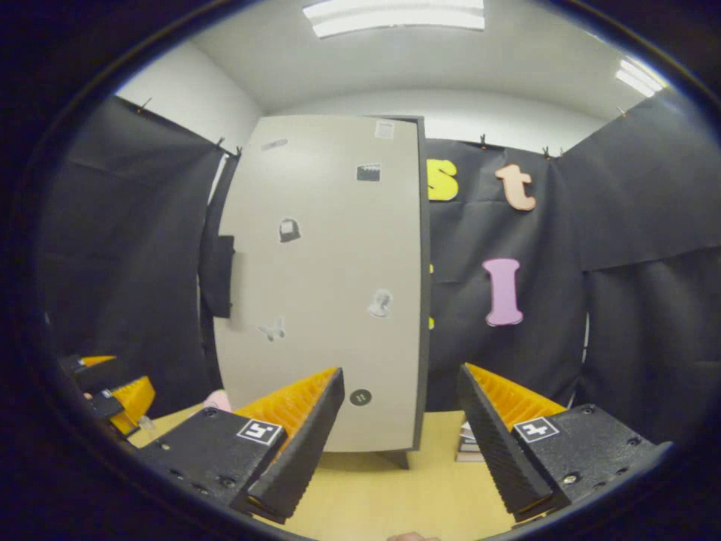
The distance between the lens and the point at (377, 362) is 0.36 m.
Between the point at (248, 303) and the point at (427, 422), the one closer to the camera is the point at (248, 303).
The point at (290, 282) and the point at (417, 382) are 0.28 m apart.
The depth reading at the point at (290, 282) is 0.35 m.
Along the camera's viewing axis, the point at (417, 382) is 0.37 m out.
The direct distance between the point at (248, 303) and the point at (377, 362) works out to 0.23 m.
